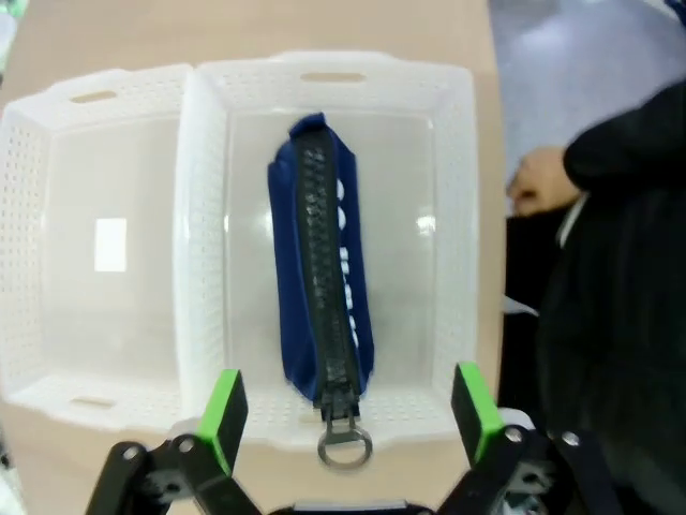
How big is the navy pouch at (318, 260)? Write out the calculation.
Physical size ≈ 21.2 cm
Endpoints: (305, 118), (334, 419)
Size in pixels = √((334 - 305)² + (419 - 118)²) = 302 px
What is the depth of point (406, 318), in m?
0.339
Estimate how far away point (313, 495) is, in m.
0.345
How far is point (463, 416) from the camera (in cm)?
12.1
